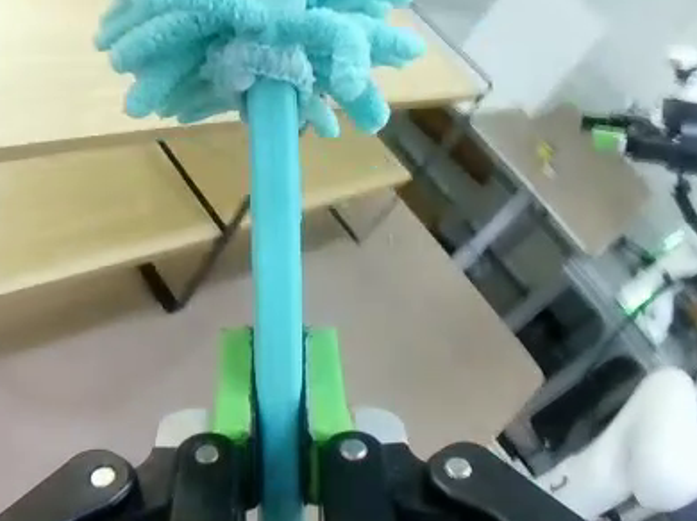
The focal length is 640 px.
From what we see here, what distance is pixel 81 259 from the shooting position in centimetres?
56.5

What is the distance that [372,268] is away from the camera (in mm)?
1096

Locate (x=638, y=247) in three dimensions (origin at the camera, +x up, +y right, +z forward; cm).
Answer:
(4.2, 118.4, 245.7)

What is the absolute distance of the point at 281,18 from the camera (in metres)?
0.117

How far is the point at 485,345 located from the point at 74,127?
893 mm

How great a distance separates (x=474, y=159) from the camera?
159.44 inches

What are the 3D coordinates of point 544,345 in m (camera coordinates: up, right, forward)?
(-0.375, 0.862, 2.742)

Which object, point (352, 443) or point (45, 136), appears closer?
point (352, 443)

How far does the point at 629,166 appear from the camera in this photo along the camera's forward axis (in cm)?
295.0

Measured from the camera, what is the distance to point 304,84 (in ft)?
0.401

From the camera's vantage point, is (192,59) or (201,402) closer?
(192,59)

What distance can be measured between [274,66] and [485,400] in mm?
999

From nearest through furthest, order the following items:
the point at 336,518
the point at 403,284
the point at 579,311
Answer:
the point at 336,518 < the point at 403,284 < the point at 579,311

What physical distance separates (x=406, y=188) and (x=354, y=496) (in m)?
3.299

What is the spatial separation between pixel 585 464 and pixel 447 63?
0.661 metres

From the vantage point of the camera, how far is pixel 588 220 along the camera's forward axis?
2.145m

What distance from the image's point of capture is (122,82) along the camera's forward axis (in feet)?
1.522

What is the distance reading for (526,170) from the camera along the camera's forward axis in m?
2.075

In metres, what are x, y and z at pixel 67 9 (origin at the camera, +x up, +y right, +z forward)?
(0.212, -0.235, 0.481)

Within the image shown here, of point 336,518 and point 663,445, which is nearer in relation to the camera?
point 336,518

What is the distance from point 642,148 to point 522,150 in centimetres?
148.5

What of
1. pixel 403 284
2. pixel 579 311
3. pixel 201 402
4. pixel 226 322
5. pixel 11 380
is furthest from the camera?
pixel 579 311

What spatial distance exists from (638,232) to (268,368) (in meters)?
2.811
